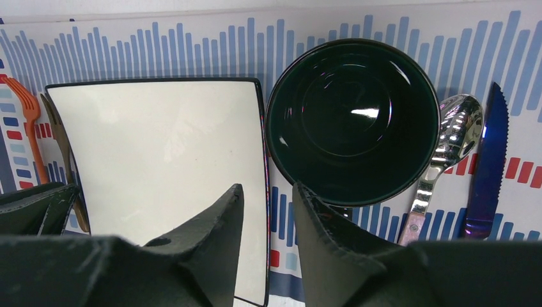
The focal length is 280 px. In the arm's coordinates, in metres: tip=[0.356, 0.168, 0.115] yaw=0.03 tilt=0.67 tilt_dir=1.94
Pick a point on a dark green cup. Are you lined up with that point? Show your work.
Dark green cup: pixel (353, 118)
Going straight down, the gripper lands at: (299, 148)
Offset right in the picture ≈ 0.043 m
Offset up in the picture ≈ 0.029 m
Picture right, in the arm's axes = (cos(yaw), sin(yaw)) = (cos(0.03), sin(0.03)) = (1.000, 0.030)
Picture up, in the arm's axes = (-sin(yaw), cos(yaw)) = (-0.030, 1.000)
Move = offset right × picture right + offset up × picture up = 0.043 × (1.000, 0.030) + 0.029 × (-0.030, 1.000) = (0.042, 0.030) m
New position = tip + move = (0.356, 0.168) + (0.042, 0.030) = (0.398, 0.198) m
Length of the move = √(0.042² + 0.030²) = 0.052 m
Lined up (within 0.02 m)? 0.052 ≥ 0.02, so no
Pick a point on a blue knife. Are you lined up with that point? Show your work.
Blue knife: pixel (486, 160)
Going straight down, the gripper lands at: (299, 148)
Offset right in the picture ≈ 0.140 m
Offset up in the picture ≈ 0.000 m
Picture right, in the arm's axes = (cos(yaw), sin(yaw)) = (cos(0.03), sin(0.03)) = (1.000, 0.030)
Picture up, in the arm's axes = (-sin(yaw), cos(yaw)) = (-0.030, 1.000)
Move = offset right × picture right + offset up × picture up = 0.140 × (1.000, 0.030) + 0.000 × (-0.030, 1.000) = (0.140, 0.004) m
New position = tip + move = (0.356, 0.168) + (0.140, 0.004) = (0.496, 0.172) m
Length of the move = √(0.140² + 0.004²) = 0.140 m
Lined up (within 0.02 m)? 0.140 ≥ 0.02, so no
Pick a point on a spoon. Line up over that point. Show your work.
Spoon: pixel (457, 125)
Going straight down, the gripper lands at: (299, 148)
Offset right in the picture ≈ 0.109 m
Offset up in the picture ≈ 0.029 m
Picture right, in the arm's axes = (cos(yaw), sin(yaw)) = (cos(0.03), sin(0.03)) = (1.000, 0.030)
Picture up, in the arm's axes = (-sin(yaw), cos(yaw)) = (-0.030, 1.000)
Move = offset right × picture right + offset up × picture up = 0.109 × (1.000, 0.030) + 0.029 × (-0.030, 1.000) = (0.108, 0.032) m
New position = tip + move = (0.356, 0.168) + (0.108, 0.032) = (0.464, 0.200) m
Length of the move = √(0.108² + 0.032²) = 0.113 m
Already lined up (within 0.02 m)? 0.113 ≥ 0.02, so no
